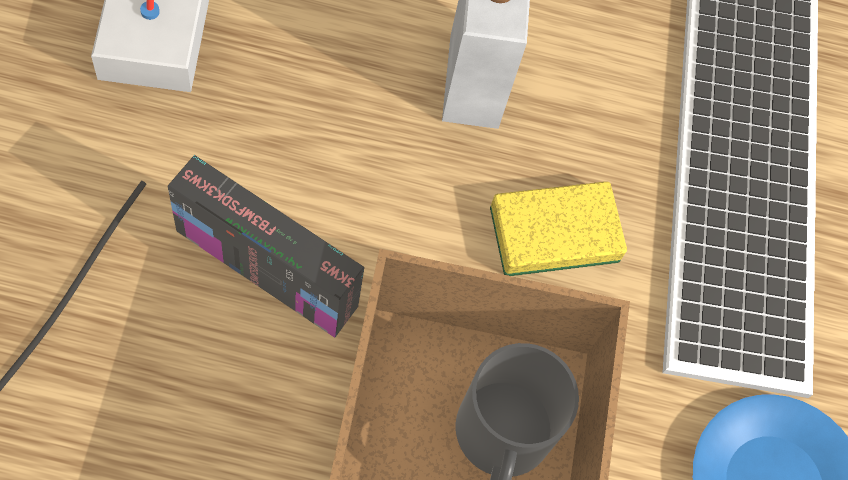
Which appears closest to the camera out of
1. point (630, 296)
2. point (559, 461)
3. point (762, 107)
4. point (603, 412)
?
point (603, 412)

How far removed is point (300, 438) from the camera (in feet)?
3.332

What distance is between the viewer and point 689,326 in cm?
107.3

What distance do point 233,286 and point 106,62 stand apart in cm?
23.3

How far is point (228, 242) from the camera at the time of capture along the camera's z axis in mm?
1016

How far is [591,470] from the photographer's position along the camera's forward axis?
0.942 metres

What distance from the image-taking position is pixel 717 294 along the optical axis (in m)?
1.088

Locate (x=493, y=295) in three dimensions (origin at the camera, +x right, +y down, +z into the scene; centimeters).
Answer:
(5.6, 4.4, 98.7)

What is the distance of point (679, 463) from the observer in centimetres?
104.1

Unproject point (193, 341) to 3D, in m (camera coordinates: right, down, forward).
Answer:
(-0.194, 0.086, 1.039)

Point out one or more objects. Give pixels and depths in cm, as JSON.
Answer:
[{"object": "box", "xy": [265, 246], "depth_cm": 97.9}]

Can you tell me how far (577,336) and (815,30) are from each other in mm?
426

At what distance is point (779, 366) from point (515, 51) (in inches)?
13.98

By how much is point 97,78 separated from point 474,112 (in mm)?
345

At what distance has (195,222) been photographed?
1.025 m

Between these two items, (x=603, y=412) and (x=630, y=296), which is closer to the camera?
(x=603, y=412)

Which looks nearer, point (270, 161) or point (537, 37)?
point (270, 161)

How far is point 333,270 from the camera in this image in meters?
0.977
